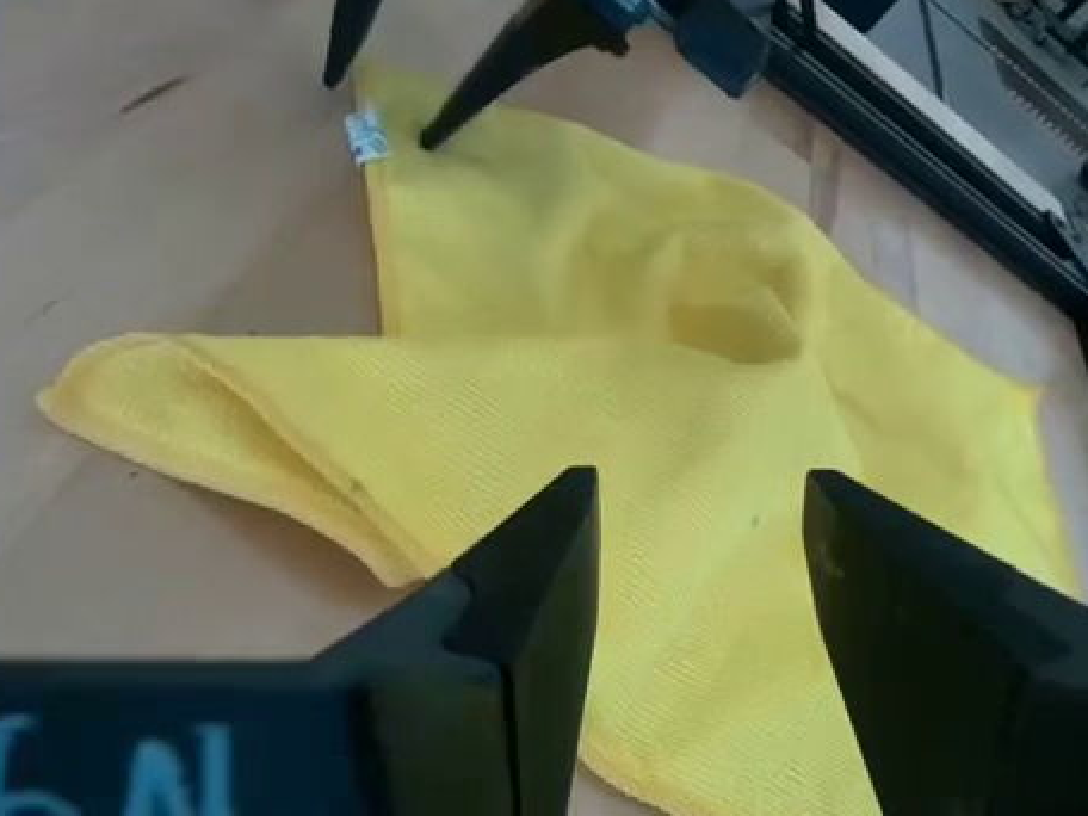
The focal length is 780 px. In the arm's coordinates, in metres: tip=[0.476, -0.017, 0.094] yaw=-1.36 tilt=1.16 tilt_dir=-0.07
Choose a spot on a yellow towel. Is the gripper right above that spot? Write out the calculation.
Yellow towel: at (640, 328)
Where the gripper would land: (419, 712)
Gap right in the picture ≈ 0.055 m
Gap up in the picture ≈ 0.144 m
Picture right, in the arm's axes = (cos(yaw), sin(yaw)) = (cos(-1.36), sin(-1.36)) = (0.209, -0.978)
Picture up, in the arm's axes = (-sin(yaw), cos(yaw)) = (0.978, 0.209)
Move = gap right × picture right + gap up × picture up = 0.055 × (0.209, -0.978) + 0.144 × (0.978, 0.209) = (0.152, -0.024) m
Goal = tip + move = (0.476, -0.017) + (0.152, -0.024) = (0.628, -0.041) m
Distance to move = √(0.152² + (-0.024)²) = 0.154 m
Lined up (within 0.02 m)? 0.154 ≥ 0.02, so no
